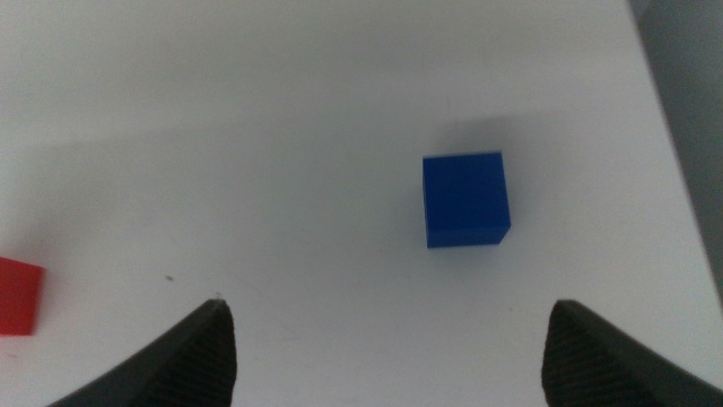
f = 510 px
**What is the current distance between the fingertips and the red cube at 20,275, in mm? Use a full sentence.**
Measured from the fingertips, the red cube at 20,275 is 346 mm away.

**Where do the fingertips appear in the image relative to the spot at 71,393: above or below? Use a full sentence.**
The fingertips appear above the spot at 71,393 in the image.

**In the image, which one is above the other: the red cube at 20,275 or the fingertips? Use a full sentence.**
The red cube at 20,275 appears above the fingertips in the image.

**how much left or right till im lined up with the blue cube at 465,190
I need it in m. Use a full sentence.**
Taken left-right from the claw, the blue cube at 465,190 is located 0.057 m to the right.

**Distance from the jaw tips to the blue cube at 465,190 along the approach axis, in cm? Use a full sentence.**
To be level with the blue cube at 465,190, the gripper must still advance 19.2 cm.

